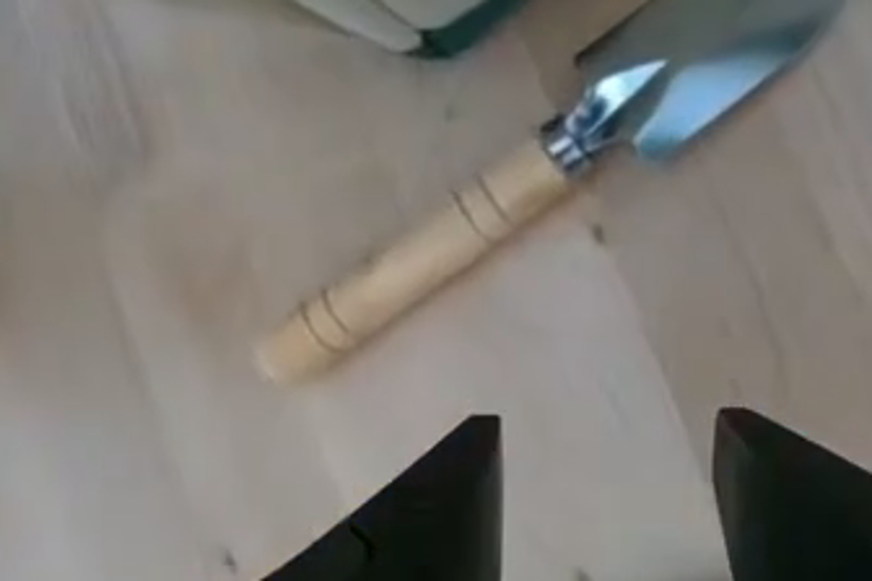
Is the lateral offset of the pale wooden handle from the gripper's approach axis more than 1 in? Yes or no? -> no
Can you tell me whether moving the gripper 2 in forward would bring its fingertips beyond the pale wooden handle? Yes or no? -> no
